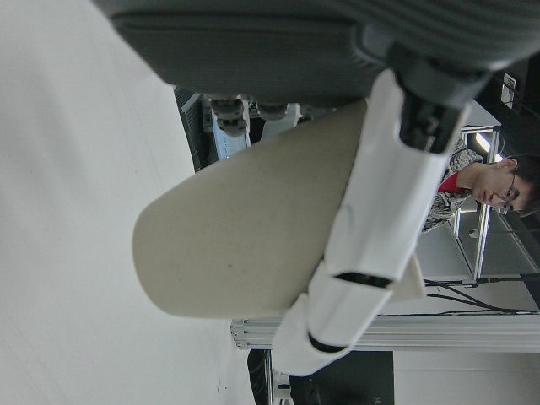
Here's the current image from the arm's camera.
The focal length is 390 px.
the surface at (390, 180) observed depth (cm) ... 8.0
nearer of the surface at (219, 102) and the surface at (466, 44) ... surface at (466, 44)
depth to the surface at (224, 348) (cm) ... 70.6
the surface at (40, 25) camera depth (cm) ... 32.0
